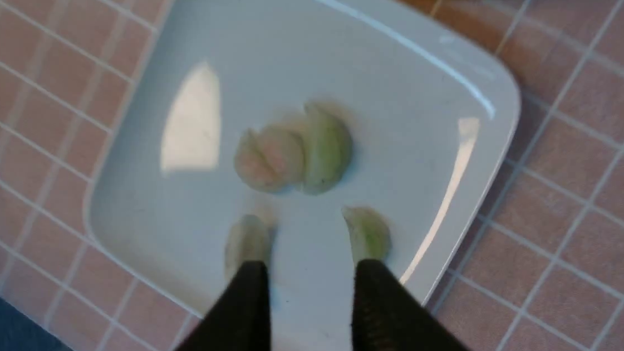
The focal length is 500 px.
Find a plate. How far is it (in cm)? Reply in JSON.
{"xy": [260, 42], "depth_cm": 35.0}
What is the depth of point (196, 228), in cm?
36.9
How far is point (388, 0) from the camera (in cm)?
33.0
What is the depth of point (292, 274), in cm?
35.6
